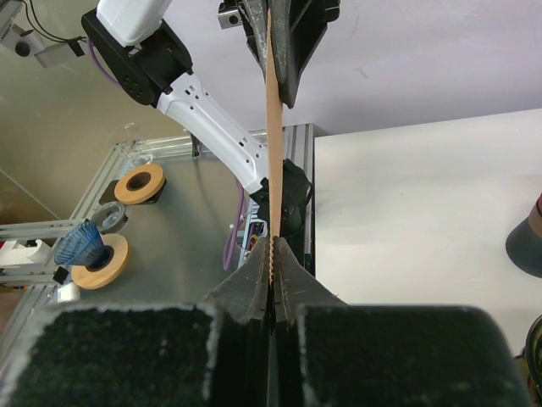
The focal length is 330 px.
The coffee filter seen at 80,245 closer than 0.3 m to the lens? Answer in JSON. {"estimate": false}
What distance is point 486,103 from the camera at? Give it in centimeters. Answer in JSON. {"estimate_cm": 71.8}
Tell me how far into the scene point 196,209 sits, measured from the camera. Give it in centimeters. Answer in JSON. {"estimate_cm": 71.4}
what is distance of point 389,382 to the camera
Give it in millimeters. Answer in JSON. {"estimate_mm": 29}
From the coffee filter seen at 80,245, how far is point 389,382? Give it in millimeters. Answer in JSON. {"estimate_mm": 711}
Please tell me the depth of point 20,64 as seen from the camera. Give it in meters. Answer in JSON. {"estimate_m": 1.041}
